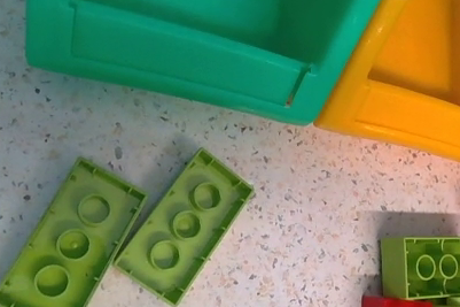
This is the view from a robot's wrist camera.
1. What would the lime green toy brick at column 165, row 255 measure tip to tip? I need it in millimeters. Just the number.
63
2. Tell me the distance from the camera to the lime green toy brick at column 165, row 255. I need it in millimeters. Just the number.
194
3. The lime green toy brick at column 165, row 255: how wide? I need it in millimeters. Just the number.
31
